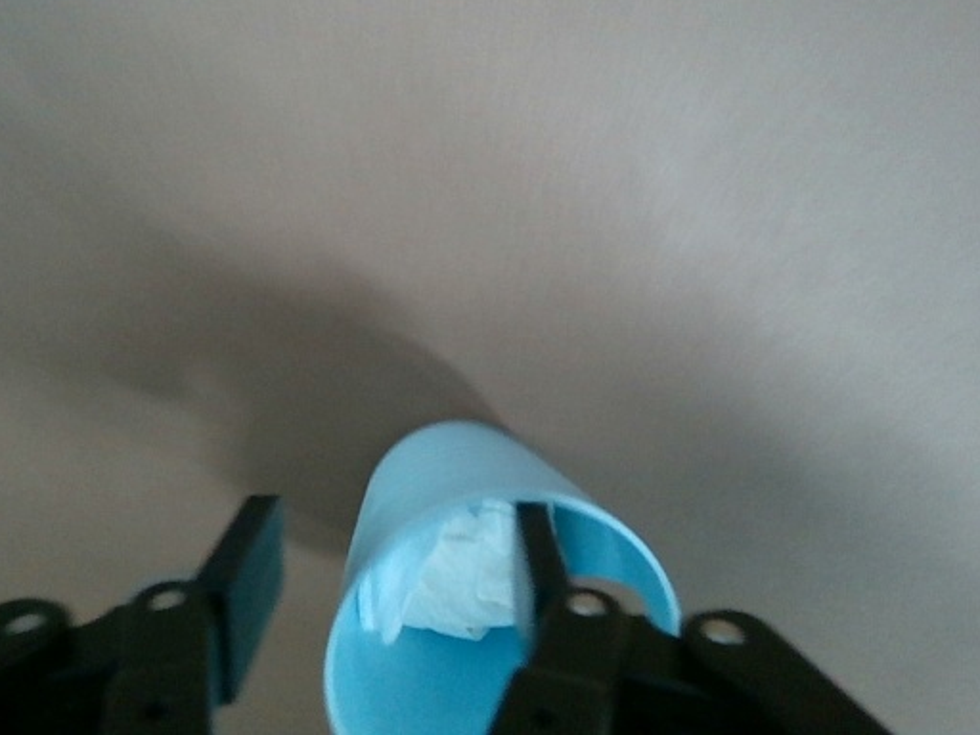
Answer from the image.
Up or down, going by the wrist camera, to point the end effector at the cup at (456, 659)? Tell me briefly. Looks like down.
Give the depth of the cup at (456, 659) relative to the camera. Tell me briefly. Somewhere near 196 mm.
Check: the cup at (456, 659) lies to the left of the end effector? no
